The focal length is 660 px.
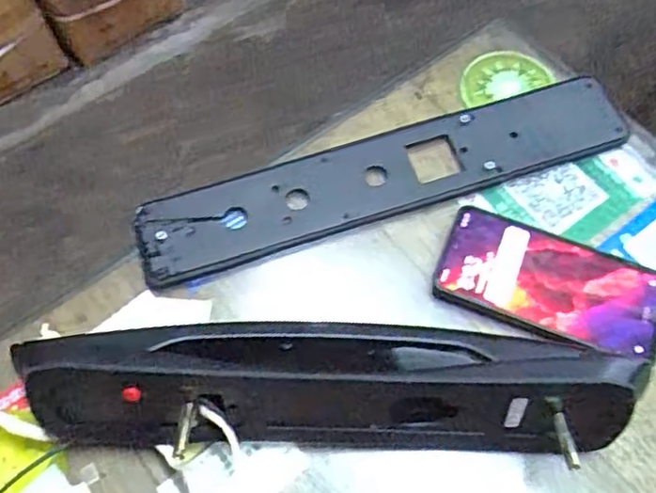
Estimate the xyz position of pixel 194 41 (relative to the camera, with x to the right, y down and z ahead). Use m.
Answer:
(-0.374, -0.571, 1.845)

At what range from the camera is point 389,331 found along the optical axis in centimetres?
43.9

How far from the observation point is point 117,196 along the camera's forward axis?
5.333 feet

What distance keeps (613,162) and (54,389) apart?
18.66 inches

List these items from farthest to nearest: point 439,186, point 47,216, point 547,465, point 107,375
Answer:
1. point 47,216
2. point 439,186
3. point 547,465
4. point 107,375

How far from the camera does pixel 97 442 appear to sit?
44.1 centimetres

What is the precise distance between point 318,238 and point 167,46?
149.1cm

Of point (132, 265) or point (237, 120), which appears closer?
point (132, 265)

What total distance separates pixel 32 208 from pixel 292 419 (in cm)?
137.0

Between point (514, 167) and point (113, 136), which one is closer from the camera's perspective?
point (514, 167)

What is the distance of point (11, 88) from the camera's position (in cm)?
169.2

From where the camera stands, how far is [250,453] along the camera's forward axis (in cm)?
45.4

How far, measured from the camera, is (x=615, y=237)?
537 mm

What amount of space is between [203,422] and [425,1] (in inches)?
70.76

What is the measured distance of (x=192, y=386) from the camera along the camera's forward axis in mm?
403

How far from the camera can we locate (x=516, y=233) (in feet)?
1.69

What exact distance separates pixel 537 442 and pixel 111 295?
0.32 meters

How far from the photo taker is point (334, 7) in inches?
77.91

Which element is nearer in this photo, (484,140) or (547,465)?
(547,465)

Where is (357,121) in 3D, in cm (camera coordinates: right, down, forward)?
(2.7, -11.2, 59.3)

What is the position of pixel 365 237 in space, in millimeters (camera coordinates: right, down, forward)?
(30, -7, 528)

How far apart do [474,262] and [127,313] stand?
0.27 meters

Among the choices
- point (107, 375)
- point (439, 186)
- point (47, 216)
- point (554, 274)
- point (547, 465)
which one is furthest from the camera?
point (47, 216)
